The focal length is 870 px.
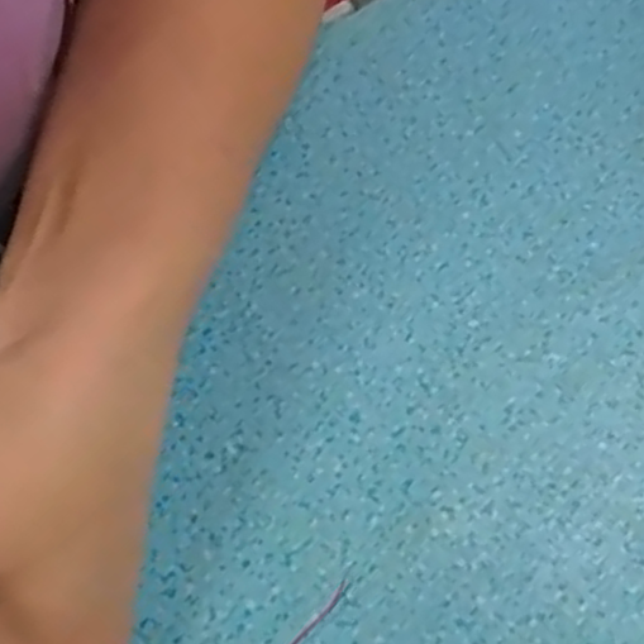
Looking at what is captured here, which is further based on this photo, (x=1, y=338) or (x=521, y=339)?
(x=521, y=339)

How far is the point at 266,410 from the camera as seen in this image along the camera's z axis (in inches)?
11.17

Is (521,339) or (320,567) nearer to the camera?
(320,567)

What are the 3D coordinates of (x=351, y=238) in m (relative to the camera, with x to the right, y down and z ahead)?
(0.011, -0.030, 0.310)

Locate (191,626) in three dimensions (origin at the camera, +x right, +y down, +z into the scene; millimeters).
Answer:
(-36, 87, 257)

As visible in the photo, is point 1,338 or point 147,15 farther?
point 147,15

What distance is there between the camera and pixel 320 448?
27.8 cm

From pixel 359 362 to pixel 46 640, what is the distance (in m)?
0.130

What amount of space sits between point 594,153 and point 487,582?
0.166m

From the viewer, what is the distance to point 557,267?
301 millimetres

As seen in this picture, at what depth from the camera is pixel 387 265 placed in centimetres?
30.5

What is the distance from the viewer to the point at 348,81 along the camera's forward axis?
33.9 cm

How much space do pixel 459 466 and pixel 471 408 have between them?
0.065 feet

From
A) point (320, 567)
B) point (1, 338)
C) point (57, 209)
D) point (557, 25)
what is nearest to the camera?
point (1, 338)

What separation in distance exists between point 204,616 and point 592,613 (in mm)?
113

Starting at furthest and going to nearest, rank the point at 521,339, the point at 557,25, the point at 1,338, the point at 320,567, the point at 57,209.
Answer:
the point at 557,25
the point at 521,339
the point at 320,567
the point at 57,209
the point at 1,338

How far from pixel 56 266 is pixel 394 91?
17.0cm

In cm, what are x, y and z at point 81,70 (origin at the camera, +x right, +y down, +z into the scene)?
(-6.7, -7.1, 25.0)

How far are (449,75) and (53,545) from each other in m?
0.236

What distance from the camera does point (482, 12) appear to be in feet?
1.154

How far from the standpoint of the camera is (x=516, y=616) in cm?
25.4

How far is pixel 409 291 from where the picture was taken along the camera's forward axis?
11.81 inches

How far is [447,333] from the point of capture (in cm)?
29.3
